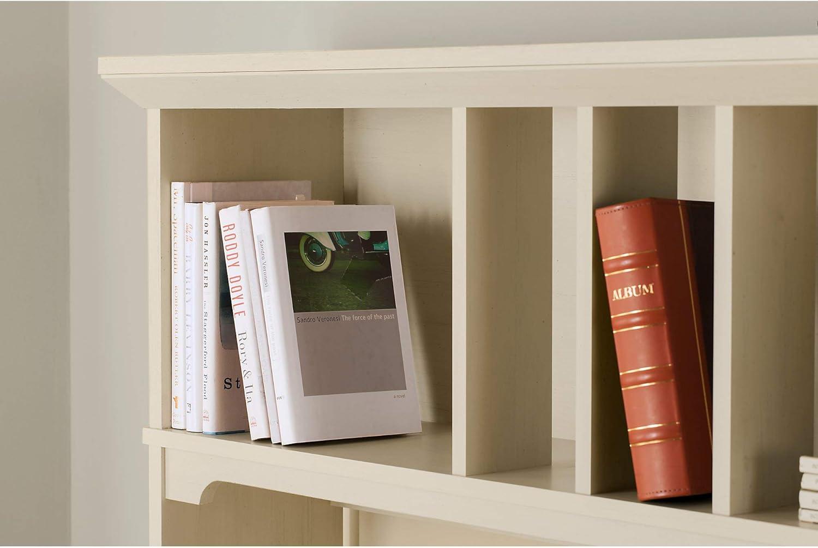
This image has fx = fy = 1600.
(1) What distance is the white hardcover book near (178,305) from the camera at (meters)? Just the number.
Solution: 1.582
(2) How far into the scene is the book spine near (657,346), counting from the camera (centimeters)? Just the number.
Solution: 132.3
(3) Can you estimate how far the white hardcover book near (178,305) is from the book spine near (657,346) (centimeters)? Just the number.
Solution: 50.7
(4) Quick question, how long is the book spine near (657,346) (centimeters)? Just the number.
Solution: 24.7
